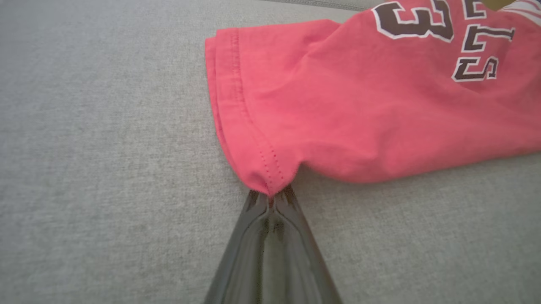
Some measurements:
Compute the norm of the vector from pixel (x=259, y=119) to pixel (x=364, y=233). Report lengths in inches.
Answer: 3
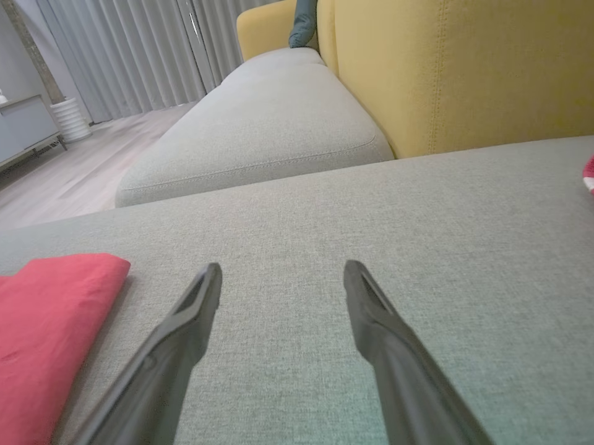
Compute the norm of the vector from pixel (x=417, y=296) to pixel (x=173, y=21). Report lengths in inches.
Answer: 153
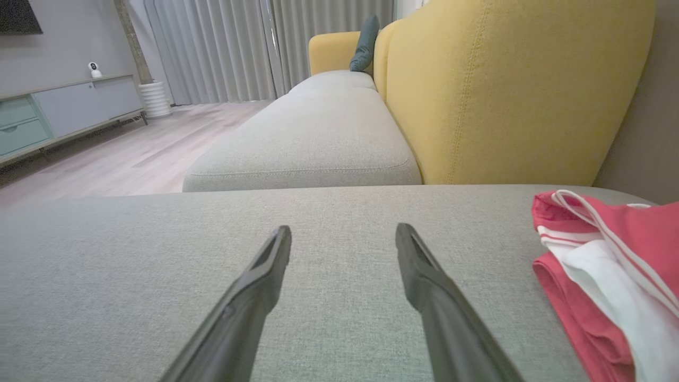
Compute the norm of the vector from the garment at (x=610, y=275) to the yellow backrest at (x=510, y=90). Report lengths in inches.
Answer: 14
